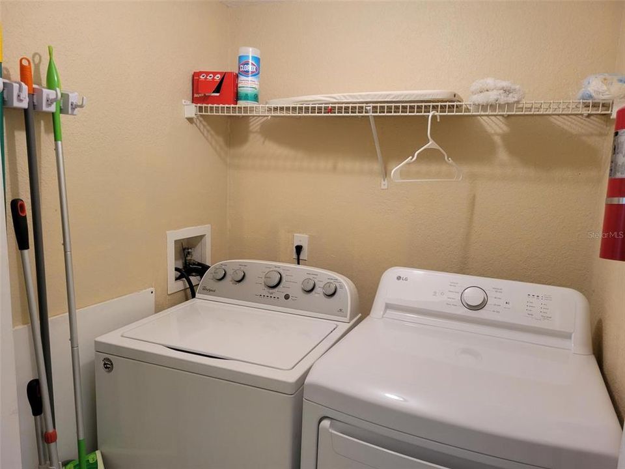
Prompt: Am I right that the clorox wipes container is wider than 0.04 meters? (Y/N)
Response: Y

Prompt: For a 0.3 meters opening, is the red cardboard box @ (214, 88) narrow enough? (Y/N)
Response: Y

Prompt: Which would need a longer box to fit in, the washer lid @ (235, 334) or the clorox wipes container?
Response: washer lid

